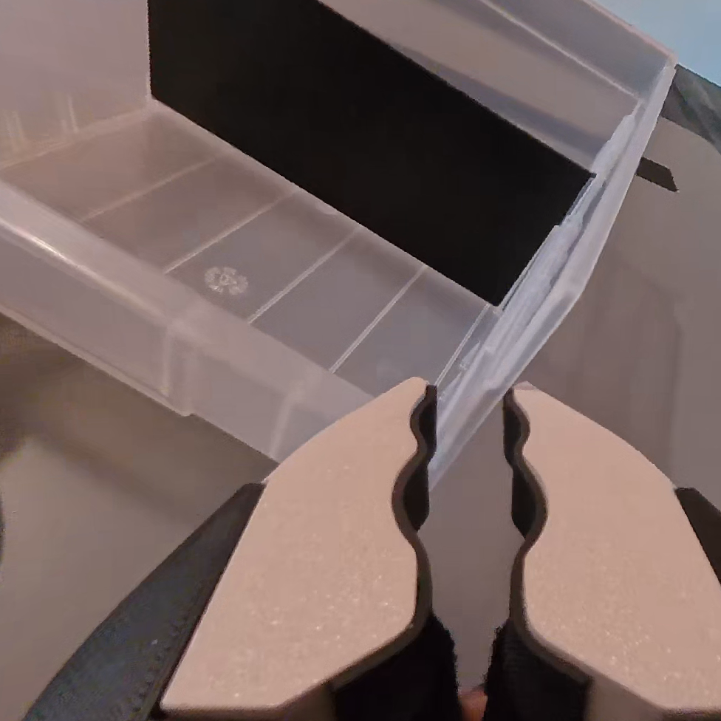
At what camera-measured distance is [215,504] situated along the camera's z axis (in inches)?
6.93

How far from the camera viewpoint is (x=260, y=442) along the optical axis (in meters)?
0.166

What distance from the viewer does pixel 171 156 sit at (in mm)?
279

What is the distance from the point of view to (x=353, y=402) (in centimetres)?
14.8

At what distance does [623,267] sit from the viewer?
1.150ft

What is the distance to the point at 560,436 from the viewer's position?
10.1 centimetres

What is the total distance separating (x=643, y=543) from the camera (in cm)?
7.6

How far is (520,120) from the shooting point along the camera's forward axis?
351 mm
